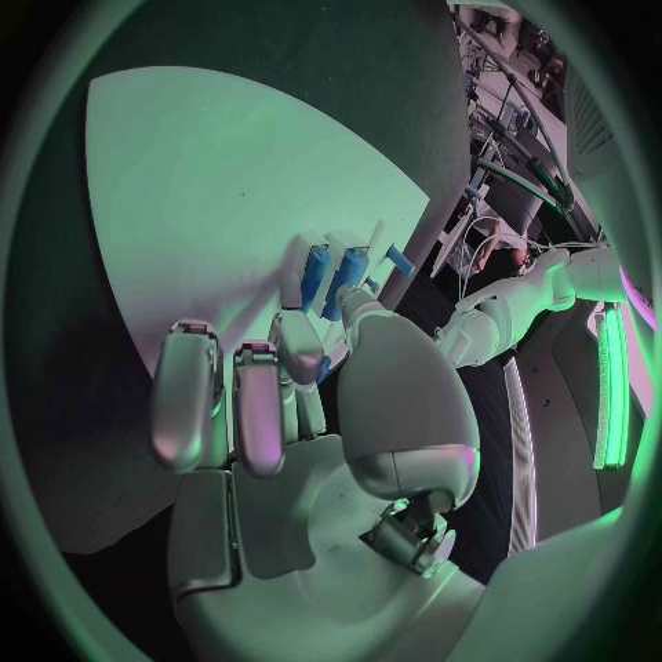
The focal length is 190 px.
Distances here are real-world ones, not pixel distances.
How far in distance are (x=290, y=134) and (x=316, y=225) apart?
57mm

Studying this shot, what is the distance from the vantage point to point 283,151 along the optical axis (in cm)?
7.5

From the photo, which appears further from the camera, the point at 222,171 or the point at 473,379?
the point at 473,379

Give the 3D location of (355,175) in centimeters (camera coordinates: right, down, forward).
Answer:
(2.2, -9.2, 12.0)

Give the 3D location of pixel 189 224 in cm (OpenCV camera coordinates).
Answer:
(-6.0, -3.7, 6.4)

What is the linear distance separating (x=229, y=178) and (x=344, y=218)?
0.320 ft

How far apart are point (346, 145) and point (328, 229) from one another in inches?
2.09

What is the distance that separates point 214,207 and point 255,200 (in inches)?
0.86

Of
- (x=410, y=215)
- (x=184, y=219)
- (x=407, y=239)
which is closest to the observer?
(x=184, y=219)

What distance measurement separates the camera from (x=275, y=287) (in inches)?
5.27

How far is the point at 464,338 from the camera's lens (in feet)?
0.869

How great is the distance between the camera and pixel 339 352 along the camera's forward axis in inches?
17.21

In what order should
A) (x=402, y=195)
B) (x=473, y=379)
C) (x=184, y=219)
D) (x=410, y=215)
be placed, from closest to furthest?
(x=184, y=219) < (x=402, y=195) < (x=410, y=215) < (x=473, y=379)

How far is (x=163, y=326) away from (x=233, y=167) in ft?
0.246

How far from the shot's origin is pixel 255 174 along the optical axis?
73 millimetres

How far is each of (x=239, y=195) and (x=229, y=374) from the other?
123 mm

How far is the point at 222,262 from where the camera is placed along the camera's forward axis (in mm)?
89

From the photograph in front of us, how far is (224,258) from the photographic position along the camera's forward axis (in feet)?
0.291

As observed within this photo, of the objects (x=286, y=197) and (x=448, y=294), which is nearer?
(x=286, y=197)

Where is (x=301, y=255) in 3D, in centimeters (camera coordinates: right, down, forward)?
(-1.7, -4.1, 12.4)

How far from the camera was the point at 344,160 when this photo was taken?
10.4cm

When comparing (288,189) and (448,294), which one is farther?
(448,294)

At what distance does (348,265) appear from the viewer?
0.467 feet
